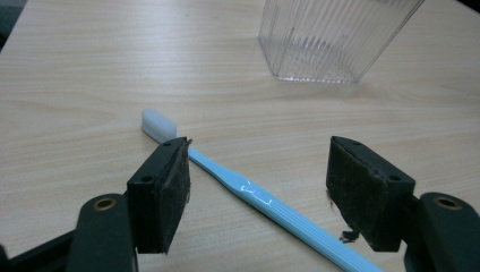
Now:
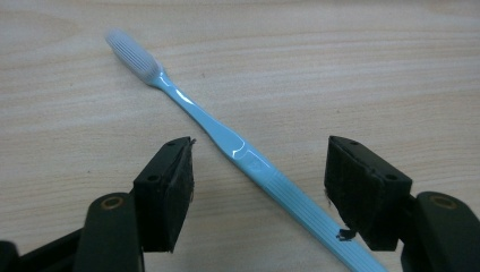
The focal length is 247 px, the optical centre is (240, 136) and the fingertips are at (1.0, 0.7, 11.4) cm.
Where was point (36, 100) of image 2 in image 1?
[76, 162]
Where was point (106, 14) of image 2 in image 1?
[137, 107]
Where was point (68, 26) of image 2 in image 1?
[108, 116]
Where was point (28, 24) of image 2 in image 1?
[78, 115]
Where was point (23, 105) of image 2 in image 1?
[62, 167]
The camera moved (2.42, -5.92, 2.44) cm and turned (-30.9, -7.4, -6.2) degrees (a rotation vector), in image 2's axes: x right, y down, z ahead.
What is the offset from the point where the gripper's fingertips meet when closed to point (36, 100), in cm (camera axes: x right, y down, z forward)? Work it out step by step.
Same point in image 1: (76, 162)
Lens distortion: small
Corrected for the turn = (76, 162) rotated by (30.9, 7.4, 6.2) degrees = (109, 7)
Disparity in y = 7 - 100 = -93 px
Pixels from centre = 7 - 136 = -129 px
Depth = (focal length * move down - pixels from centre * move ahead) / disparity = (247 * (-5.92) - (-129) * 2.44) / (-93) = (-1462.24 - (-314.76)) / (-93) = -1147.48 / (-93) = 12.3 cm
Right of the camera = (x - centre x) * depth / focal length = (36 - 240) * 12.3 / 247 = -10.2 cm
Down from the camera = (y - centre y) * depth / focal length = (100 - 136) * 12.3 / 247 = -1.8 cm
Offset = (right, down, depth) - fingertips = (-10.2, -1.8, 12.3) - (1.0, 0.7, 11.4) = (-11.2, -2.5, 0.9) cm
Would the fingertips close on that exact spot? no
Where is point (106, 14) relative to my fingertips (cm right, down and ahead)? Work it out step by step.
Same point in image 1: (137, 107)
Lens distortion: small
Corrected for the turn = (137, 107) rotated by (30.9, 7.4, 6.2) degrees = (165, -61)
Disparity in y = -61 - 14 = -75 px
Pixels from centre = -61 - 136 = -197 px
Depth = (focal length * move down - pixels from centre * move ahead) / disparity = (247 * (-5.92) - (-197) * 2.44) / (-75) = (-1462.24 - (-480.68)) / (-75) = -981.56 / (-75) = 13.1 cm
Right of the camera ~ -7.2 cm
Down from the camera ~ -6.6 cm
Offset = (right, down, depth) - fingertips = (-7.2, -6.6, 13.1) - (1.0, 0.7, 11.4) = (-8.2, -7.3, 1.7) cm
Would the fingertips close on that exact spot? no
